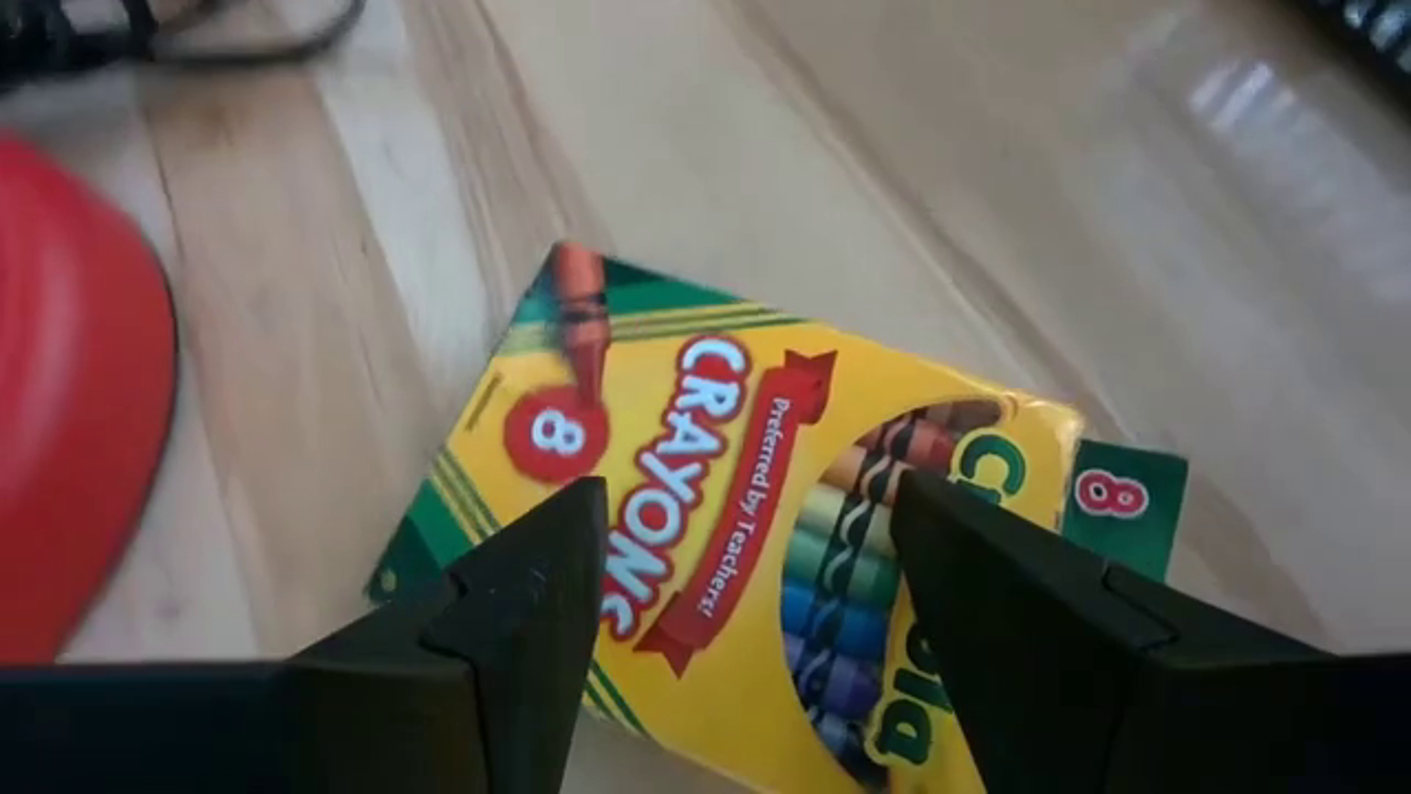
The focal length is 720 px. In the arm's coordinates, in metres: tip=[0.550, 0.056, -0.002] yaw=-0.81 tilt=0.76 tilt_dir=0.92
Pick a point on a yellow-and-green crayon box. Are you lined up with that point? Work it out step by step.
Yellow-and-green crayon box: pixel (728, 530)
Where the gripper would land if lowered straight down: (771, 513)
Offset right in the image ≈ -0.006 m
Offset up in the image ≈ -0.004 m
Image right, in the arm's axes = (cos(yaw), sin(yaw)) = (cos(-0.81), sin(-0.81)) = (0.689, -0.724)
Image up, in the arm's axes = (-sin(yaw), cos(yaw)) = (0.724, 0.689)
Move = offset right × image right + offset up × image up = -0.006 × (0.689, -0.724) + (-0.004) × (0.724, 0.689) = (-0.007, 0.002) m
Goal = tip + move = (0.550, 0.056) + (-0.007, 0.002) = (0.543, 0.058) m
Distance to move = √((-0.007)² + 0.002²) = 0.007 m
Lined up (within 0.02 m)? 0.007 < 0.02, so yes
